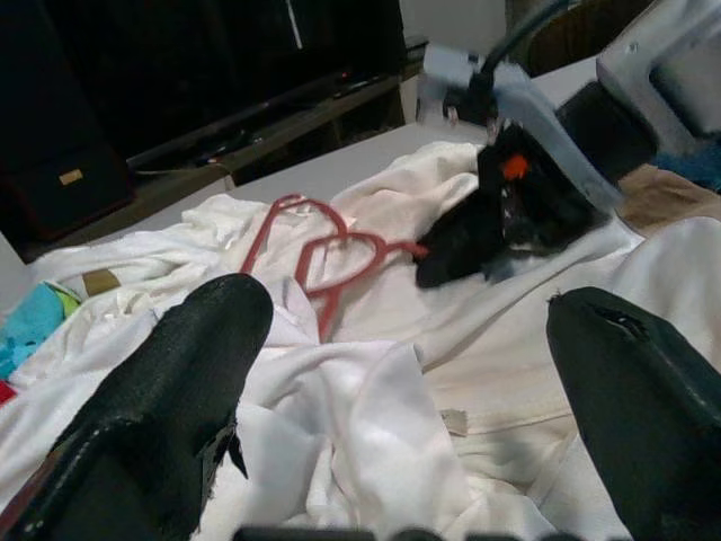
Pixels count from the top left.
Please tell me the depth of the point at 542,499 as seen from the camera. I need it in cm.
16
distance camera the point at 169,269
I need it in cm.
40
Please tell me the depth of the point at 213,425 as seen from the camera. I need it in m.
0.08
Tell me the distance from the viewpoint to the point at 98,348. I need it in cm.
21
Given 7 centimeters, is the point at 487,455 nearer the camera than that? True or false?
False.
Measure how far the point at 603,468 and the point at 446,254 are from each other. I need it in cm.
19
